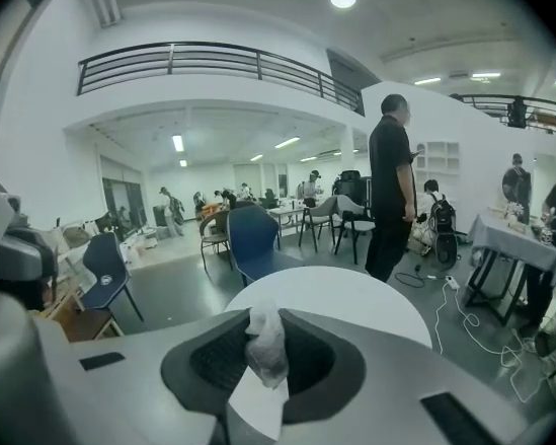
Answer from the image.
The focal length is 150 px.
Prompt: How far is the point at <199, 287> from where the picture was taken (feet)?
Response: Roughly 5.6 ft.

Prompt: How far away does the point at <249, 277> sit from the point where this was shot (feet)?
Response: Roughly 3.5 ft.

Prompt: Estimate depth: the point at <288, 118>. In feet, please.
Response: Roughly 11.6 ft.

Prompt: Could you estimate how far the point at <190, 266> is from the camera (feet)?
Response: Roughly 7.6 ft.

